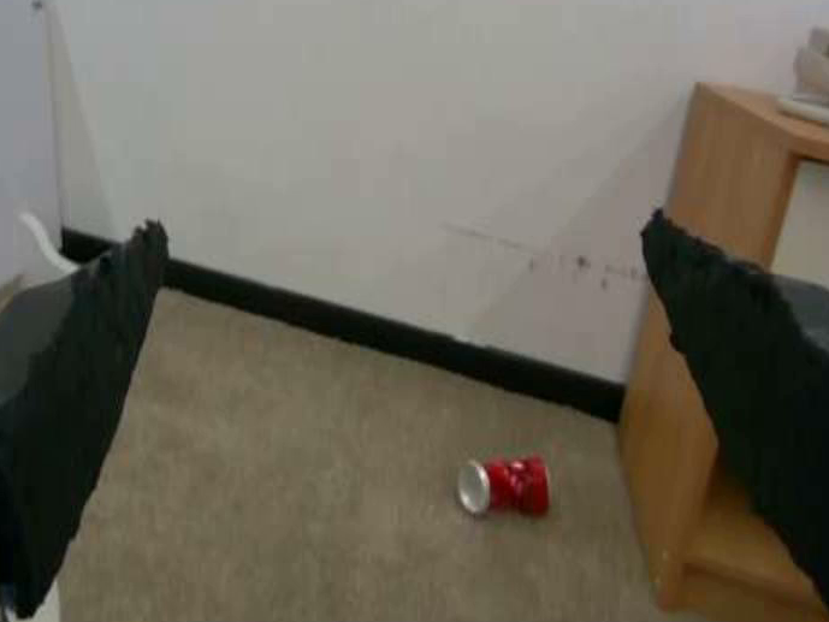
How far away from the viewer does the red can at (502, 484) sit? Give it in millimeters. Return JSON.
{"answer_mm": 780}
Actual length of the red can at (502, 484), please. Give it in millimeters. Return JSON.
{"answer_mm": 120}
